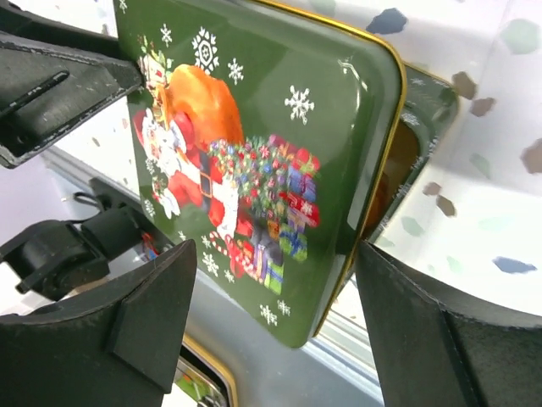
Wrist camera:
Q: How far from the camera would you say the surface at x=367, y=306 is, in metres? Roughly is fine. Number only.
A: 0.13
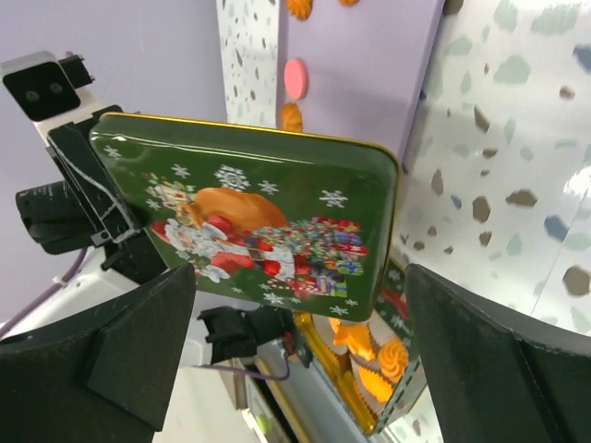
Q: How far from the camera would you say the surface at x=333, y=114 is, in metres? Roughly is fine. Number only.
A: 0.37
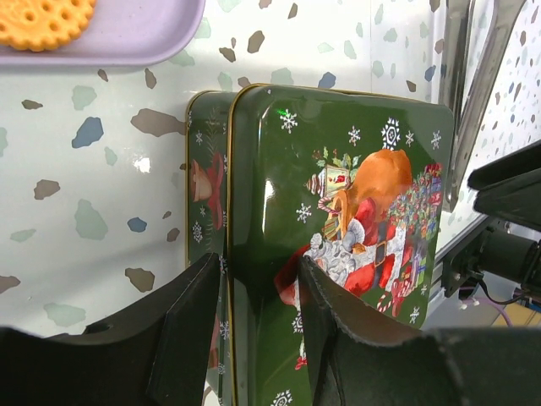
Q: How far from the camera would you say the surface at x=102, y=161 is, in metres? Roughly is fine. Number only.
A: 0.15
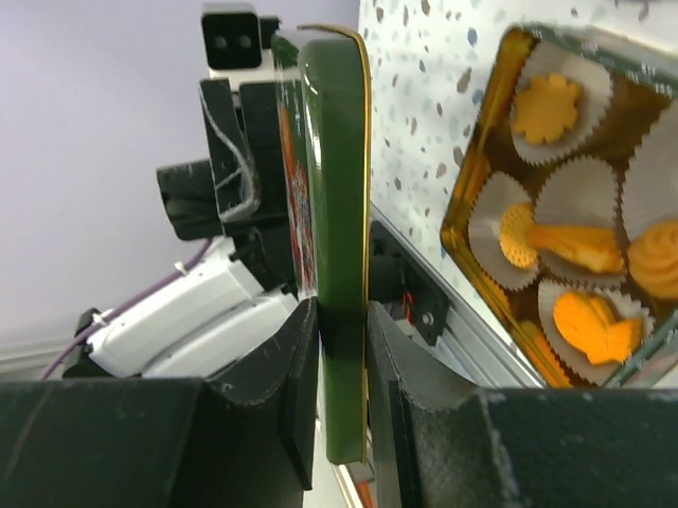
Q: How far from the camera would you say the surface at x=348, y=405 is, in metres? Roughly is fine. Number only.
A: 0.14
